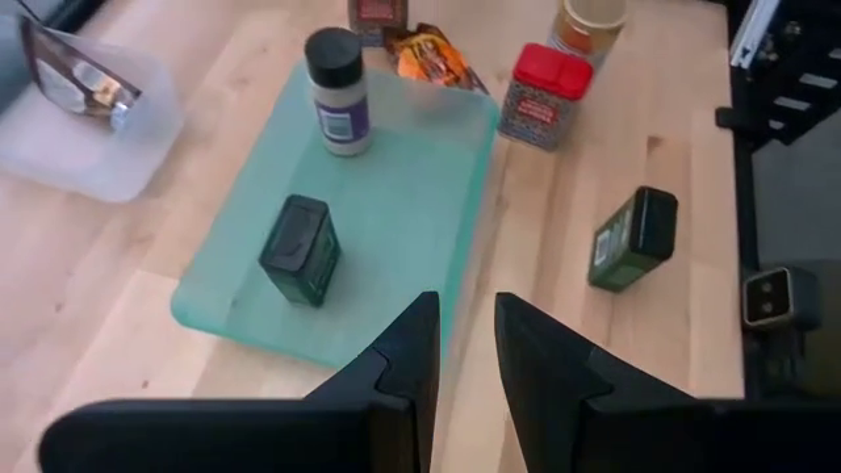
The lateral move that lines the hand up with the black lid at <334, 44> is 7.9 cm to the left.
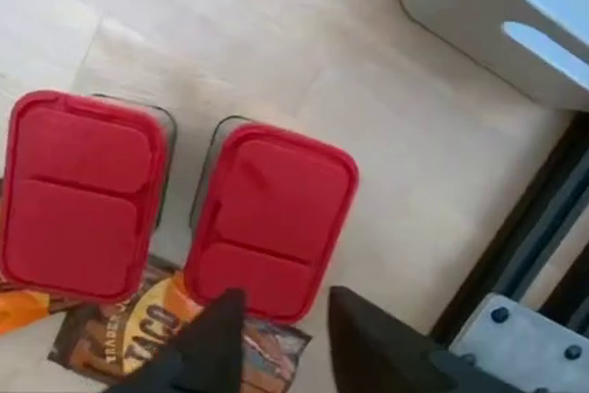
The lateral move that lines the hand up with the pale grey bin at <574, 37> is 9.8 cm to the right.
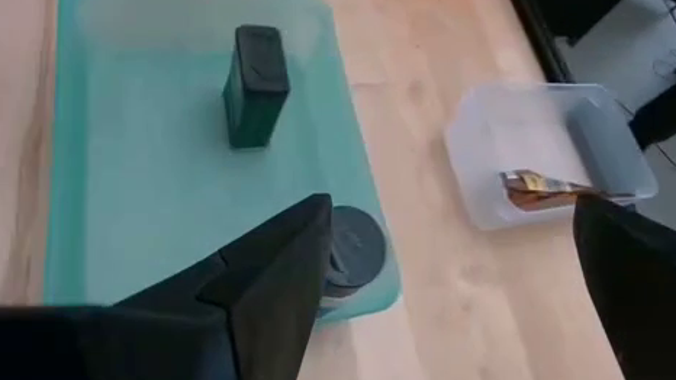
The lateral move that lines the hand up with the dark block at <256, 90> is 10.8 cm to the left.
